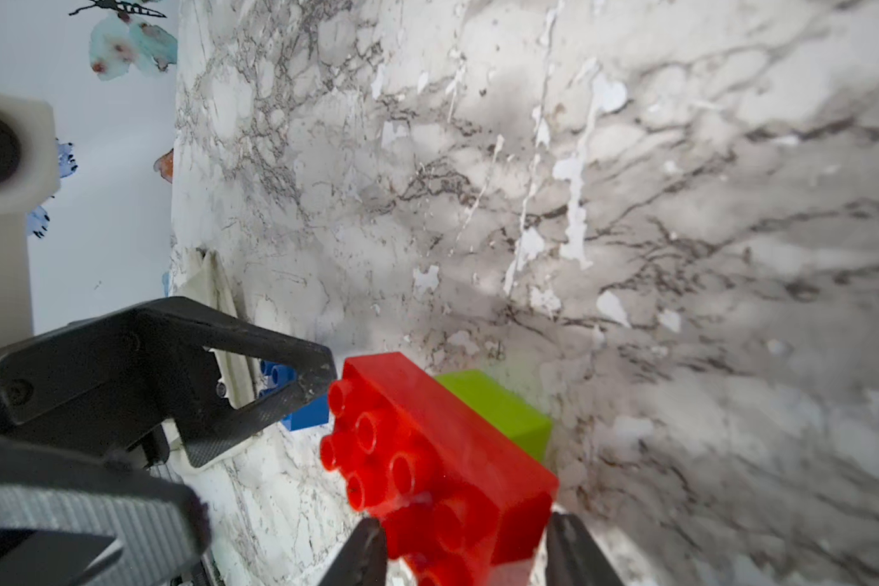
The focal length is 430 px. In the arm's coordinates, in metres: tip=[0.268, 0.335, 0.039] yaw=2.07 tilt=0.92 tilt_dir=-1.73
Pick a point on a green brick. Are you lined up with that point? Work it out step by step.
Green brick: pixel (524, 425)
Where the gripper would land if it went straight down: (460, 544)
Offset right in the image ≈ 0.002 m
Offset up in the image ≈ 0.022 m
Image right, in the arm's axes = (cos(yaw), sin(yaw)) = (cos(2.07), sin(2.07)) = (-0.479, 0.878)
Image up, in the arm's axes = (-sin(yaw), cos(yaw)) = (-0.878, -0.479)
Move = offset right · image right + offset up · image up = 0.002 · (-0.479, 0.878) + 0.022 · (-0.878, -0.479) = (-0.020, -0.009) m
Target = tip + move = (0.268, 0.335) + (-0.020, -0.009) = (0.248, 0.326) m
Distance to move = √((-0.020)² + (-0.009)²) = 0.022 m
Lined up (within 0.02 m)? 0.022 ≥ 0.02, so no
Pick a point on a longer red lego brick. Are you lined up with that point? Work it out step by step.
Longer red lego brick: pixel (456, 491)
Where the gripper would land if it went straight down: (460, 544)
Offset right in the image ≈ 0.009 m
Offset up in the image ≈ 0.016 m
Image right, in the arm's axes = (cos(yaw), sin(yaw)) = (cos(2.07), sin(2.07)) = (-0.479, 0.878)
Image up, in the arm's axes = (-sin(yaw), cos(yaw)) = (-0.878, -0.479)
Move = offset right · image right + offset up · image up = 0.009 · (-0.479, 0.878) + 0.016 · (-0.878, -0.479) = (-0.018, 0.000) m
Target = tip + move = (0.268, 0.335) + (-0.018, 0.000) = (0.250, 0.335) m
Distance to move = √((-0.018)² + 0.000²) = 0.018 m
Lined up (within 0.02 m)? 0.018 < 0.02, so yes
